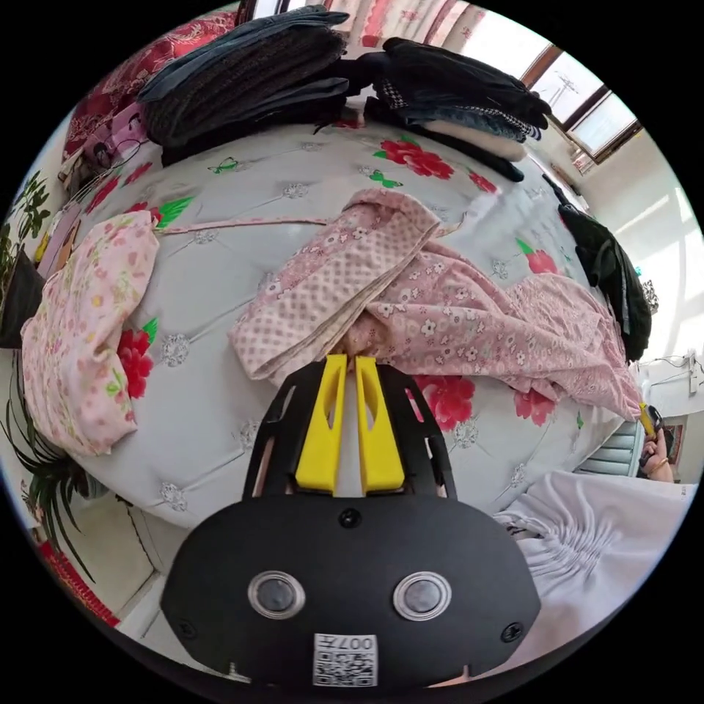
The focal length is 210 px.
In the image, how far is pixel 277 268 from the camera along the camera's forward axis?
211 mm

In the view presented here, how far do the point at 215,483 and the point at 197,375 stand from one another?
110mm

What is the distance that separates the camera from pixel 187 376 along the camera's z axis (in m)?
0.170

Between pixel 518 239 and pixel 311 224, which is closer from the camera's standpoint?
pixel 311 224

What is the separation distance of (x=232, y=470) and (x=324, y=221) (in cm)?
30.0

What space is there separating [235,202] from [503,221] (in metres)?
0.491

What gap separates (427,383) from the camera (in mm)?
213

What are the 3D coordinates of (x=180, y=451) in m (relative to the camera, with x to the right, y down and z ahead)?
(-0.179, 0.094, 0.153)

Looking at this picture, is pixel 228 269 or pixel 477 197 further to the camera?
pixel 477 197

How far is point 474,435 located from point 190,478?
0.316 metres

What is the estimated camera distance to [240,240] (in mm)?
203

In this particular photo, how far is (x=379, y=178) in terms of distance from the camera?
0.260 metres

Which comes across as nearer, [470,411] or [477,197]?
[470,411]

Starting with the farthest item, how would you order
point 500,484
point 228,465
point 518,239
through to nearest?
point 518,239, point 500,484, point 228,465

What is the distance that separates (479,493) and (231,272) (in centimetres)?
39.5

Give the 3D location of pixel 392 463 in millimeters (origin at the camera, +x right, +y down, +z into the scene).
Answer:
(13, 37, 66)

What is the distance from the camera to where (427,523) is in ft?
0.144

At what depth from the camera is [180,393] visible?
0.165 metres

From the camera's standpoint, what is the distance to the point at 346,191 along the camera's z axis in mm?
242

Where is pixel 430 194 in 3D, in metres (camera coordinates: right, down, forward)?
(0.128, -0.281, 0.272)

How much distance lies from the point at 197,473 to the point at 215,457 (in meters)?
0.031

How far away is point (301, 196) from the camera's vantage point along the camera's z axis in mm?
228

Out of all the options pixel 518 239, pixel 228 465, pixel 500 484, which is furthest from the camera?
pixel 518 239
